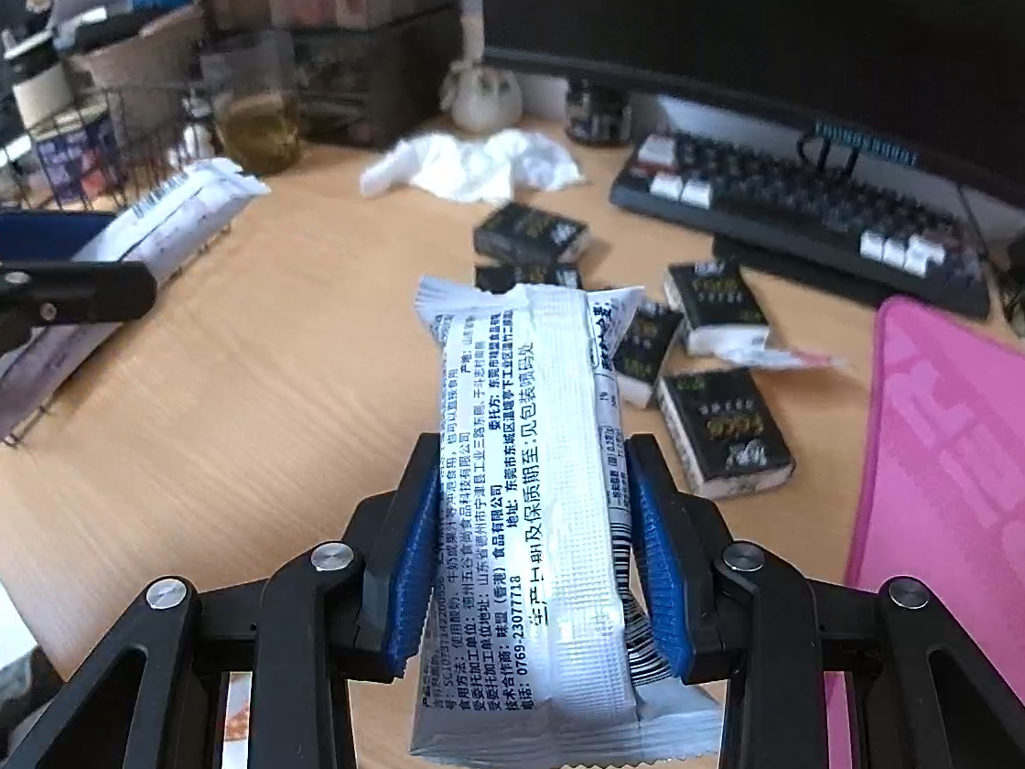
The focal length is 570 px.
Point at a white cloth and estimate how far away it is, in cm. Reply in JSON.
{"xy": [482, 169], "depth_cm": 42.2}
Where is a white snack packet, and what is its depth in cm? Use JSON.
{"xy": [544, 670], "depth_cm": 8.0}
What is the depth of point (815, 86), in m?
0.295
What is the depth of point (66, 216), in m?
0.146
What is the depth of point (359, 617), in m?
0.067
